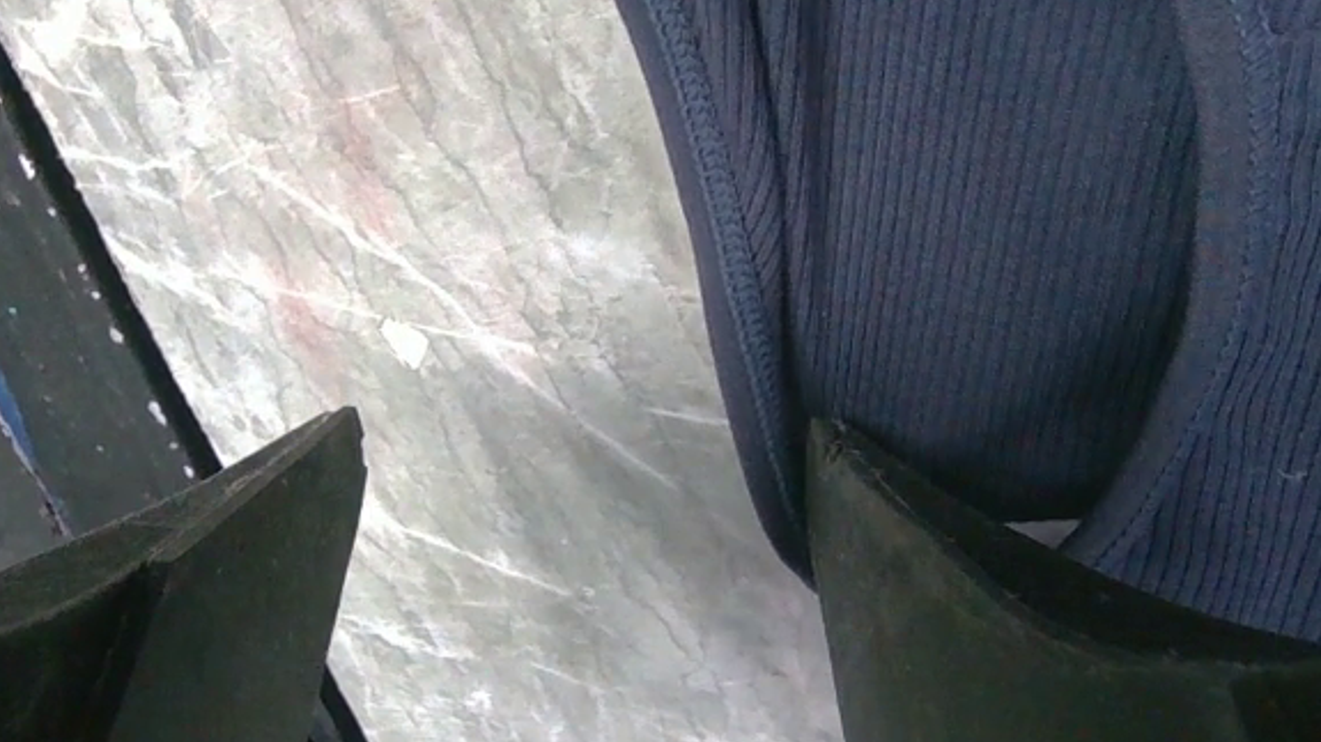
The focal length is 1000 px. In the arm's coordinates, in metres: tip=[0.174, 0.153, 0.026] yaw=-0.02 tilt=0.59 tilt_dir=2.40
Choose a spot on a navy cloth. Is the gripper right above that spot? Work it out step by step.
Navy cloth: pixel (1099, 33)
Spot straight below the gripper: (631, 379)
Offset right in the image ≈ 0.059 m
Offset up in the image ≈ 0.062 m
Image right, in the arm's axes = (cos(yaw), sin(yaw)) = (cos(-0.02), sin(-0.02)) = (1.000, -0.020)
Image up, in the arm's axes = (-sin(yaw), cos(yaw)) = (0.020, 1.000)
Move = offset right * image right + offset up * image up = 0.059 * (1.000, -0.020) + 0.062 * (0.020, 1.000) = (0.060, 0.061) m
Target = tip + move = (0.174, 0.153) + (0.060, 0.061) = (0.234, 0.214) m
Length of the move = sqrt(0.060^2 + 0.061^2) = 0.086 m
Lined up (within 0.02 m)? 0.086 >= 0.02, so no
